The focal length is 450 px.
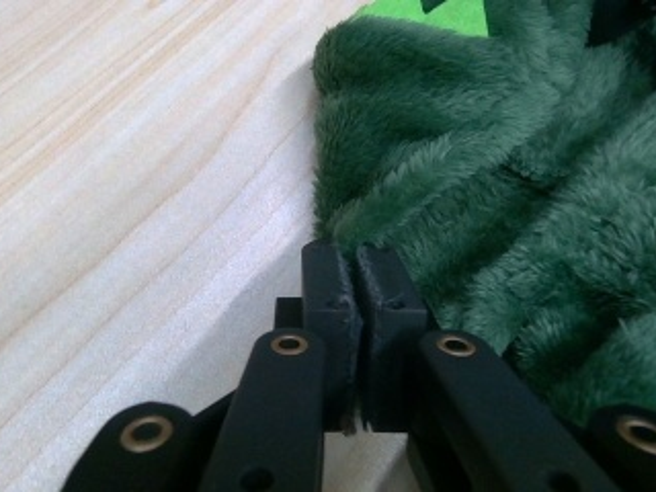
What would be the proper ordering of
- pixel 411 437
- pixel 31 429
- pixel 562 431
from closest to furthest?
pixel 562 431 → pixel 411 437 → pixel 31 429

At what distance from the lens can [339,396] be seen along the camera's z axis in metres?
0.077

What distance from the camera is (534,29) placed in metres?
0.097

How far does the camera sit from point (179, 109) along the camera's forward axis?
136mm

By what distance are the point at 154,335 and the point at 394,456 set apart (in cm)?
6.4

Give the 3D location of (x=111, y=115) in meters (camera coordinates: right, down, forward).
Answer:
(-0.067, -0.040, 0.133)

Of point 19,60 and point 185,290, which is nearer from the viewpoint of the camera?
point 185,290

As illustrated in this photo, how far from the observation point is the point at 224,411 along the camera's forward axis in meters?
0.066

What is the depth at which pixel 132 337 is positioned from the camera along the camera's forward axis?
0.108 metres

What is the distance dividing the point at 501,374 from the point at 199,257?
81mm

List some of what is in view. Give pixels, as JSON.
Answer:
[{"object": "fleece", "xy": [570, 206]}]

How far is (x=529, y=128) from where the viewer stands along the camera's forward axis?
93 millimetres

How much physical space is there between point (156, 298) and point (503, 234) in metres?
0.085

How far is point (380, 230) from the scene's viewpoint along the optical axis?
95mm

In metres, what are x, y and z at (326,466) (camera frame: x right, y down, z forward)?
(0.000, 0.050, 0.101)

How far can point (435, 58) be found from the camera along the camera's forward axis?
93 mm

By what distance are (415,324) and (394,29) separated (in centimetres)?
6.3

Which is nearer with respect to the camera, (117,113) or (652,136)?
(652,136)
